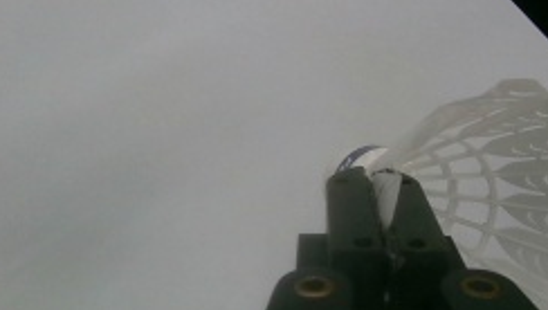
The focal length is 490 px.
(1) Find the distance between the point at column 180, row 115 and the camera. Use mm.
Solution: Maybe 259 mm.
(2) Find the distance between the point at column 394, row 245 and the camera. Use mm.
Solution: Maybe 81 mm.
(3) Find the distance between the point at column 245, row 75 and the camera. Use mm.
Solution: Maybe 286 mm.
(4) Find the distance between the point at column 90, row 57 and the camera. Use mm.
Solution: Maybe 257 mm.
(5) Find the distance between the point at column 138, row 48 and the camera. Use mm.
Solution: Maybe 269 mm.
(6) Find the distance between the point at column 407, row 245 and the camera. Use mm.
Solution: Maybe 78 mm.
